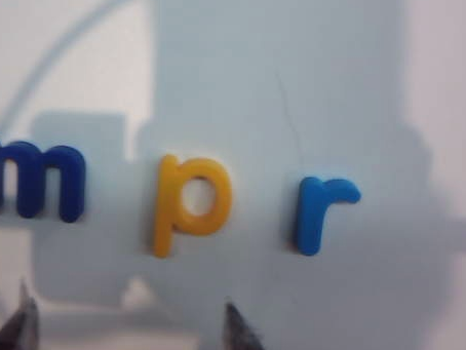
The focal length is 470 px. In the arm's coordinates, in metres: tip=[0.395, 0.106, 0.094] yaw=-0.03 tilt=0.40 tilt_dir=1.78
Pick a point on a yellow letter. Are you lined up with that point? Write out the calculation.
Yellow letter: at (171, 214)
Spot straight below the gripper: (161, 225)
Gap right in the picture ~ 0.004 m
Gap up in the picture ~ 0.004 m
Picture right, in the arm's axes = (cos(yaw), sin(yaw)) = (cos(-0.03), sin(-0.03)) = (1.000, -0.030)
Picture up, in the arm's axes = (-sin(yaw), cos(yaw)) = (0.030, 1.000)
Move = gap right * picture right + gap up * picture up = 0.004 * (1.000, -0.030) + 0.004 * (0.030, 1.000) = (0.004, 0.004) m
Target = tip + move = (0.395, 0.106) + (0.004, 0.004) = (0.399, 0.110) m
Length of the move = sqrt(0.004**2 + 0.004**2) = 0.006 m
Lined up (within 0.02 m)? 0.006 < 0.02, so yes
